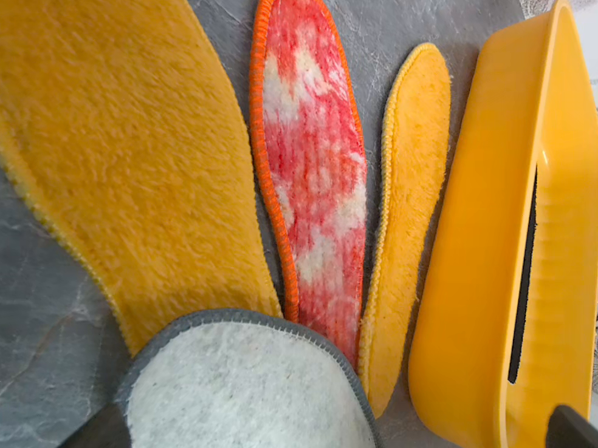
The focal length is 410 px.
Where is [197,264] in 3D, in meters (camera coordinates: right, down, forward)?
(-0.036, 0.013, 0.154)

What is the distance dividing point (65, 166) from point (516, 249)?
0.220 m

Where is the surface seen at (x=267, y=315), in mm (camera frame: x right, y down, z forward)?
(-11, 33, 164)

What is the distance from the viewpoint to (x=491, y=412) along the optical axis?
20.8 cm

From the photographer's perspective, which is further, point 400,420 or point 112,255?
point 400,420

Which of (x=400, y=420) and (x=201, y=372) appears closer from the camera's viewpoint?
(x=201, y=372)

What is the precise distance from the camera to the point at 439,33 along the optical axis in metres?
0.299

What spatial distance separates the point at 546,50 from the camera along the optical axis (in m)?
0.271

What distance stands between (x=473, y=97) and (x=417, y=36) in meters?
0.077

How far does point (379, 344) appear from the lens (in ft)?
0.758

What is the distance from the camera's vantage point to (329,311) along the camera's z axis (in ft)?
0.666

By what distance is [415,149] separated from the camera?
0.261 m

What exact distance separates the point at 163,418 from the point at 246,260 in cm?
5.7

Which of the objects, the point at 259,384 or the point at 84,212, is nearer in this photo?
the point at 84,212

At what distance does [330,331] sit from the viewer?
20.4cm

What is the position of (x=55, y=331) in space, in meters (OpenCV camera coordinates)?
(-0.071, 0.029, 0.132)

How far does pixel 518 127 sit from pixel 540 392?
26.3 cm

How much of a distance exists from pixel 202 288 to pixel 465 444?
0.599 ft

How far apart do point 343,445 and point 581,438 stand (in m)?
0.138

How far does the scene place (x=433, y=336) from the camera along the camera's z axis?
0.822 feet

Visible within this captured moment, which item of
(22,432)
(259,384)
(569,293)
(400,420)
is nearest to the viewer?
(22,432)

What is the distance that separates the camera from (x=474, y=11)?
1.137 ft

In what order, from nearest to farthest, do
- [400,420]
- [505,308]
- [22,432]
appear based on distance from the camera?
[22,432], [505,308], [400,420]
